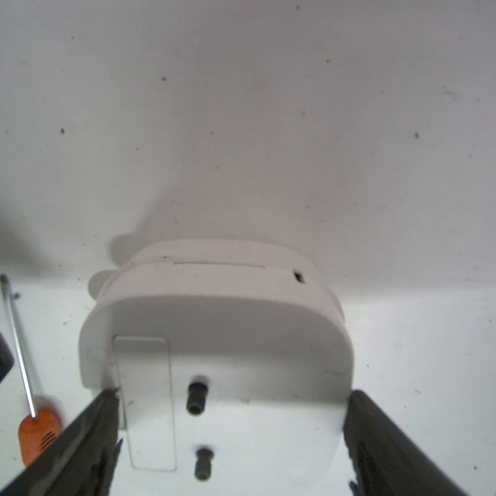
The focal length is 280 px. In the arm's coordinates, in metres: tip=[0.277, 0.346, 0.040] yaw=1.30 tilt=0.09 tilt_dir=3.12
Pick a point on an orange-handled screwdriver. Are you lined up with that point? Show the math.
Orange-handled screwdriver: pixel (40, 426)
Spot straight below the gripper: (227, 405)
Gap right in the picture ≈ -0.097 m
Gap up in the picture ≈ -0.052 m
Picture right, in the arm's axes = (cos(yaw), sin(yaw)) = (cos(1.30), sin(1.30)) = (0.267, 0.964)
Picture up, in the arm's axes = (-sin(yaw), cos(yaw)) = (-0.964, 0.267)
Move = gap right * picture right + gap up * picture up = -0.097 * (0.267, 0.964) + (-0.052) * (-0.964, 0.267) = (0.024, -0.107) m
Target = tip + move = (0.277, 0.346) + (0.024, -0.107) = (0.301, 0.239) m
Length of the move = sqrt(0.024^2 + (-0.107)^2) = 0.110 m
Lined up (within 0.02 m)? 0.110 >= 0.02, so no
